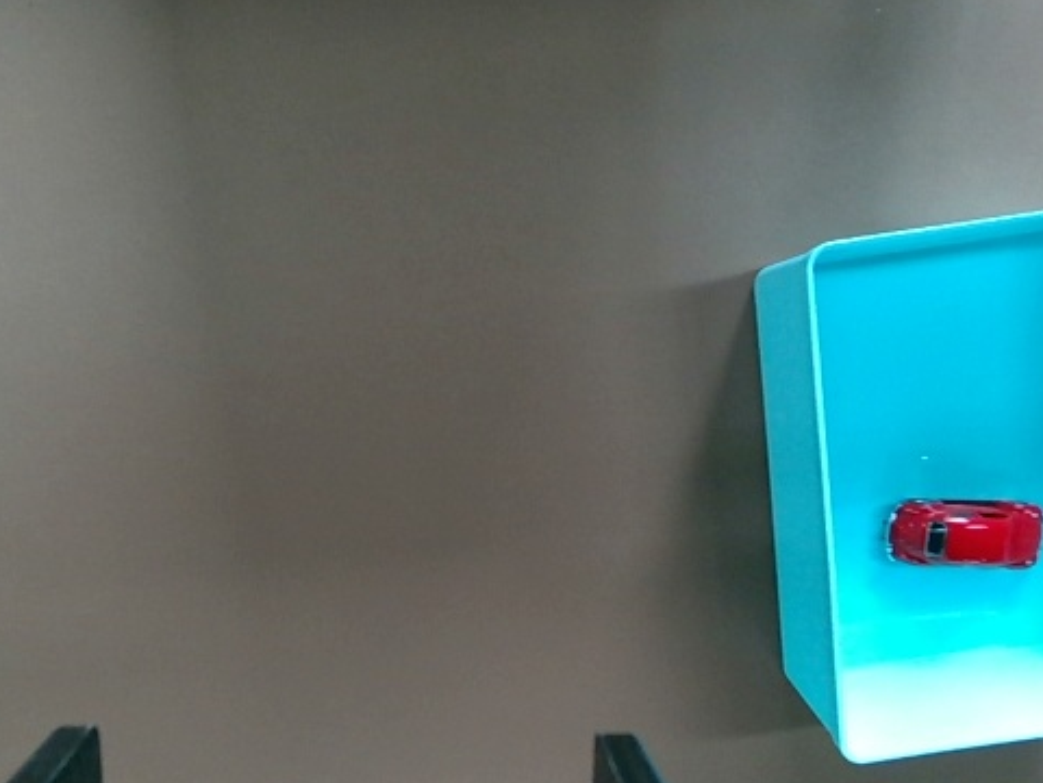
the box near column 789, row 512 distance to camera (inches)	21.8
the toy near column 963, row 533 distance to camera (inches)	21.9
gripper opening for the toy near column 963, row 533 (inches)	1.6
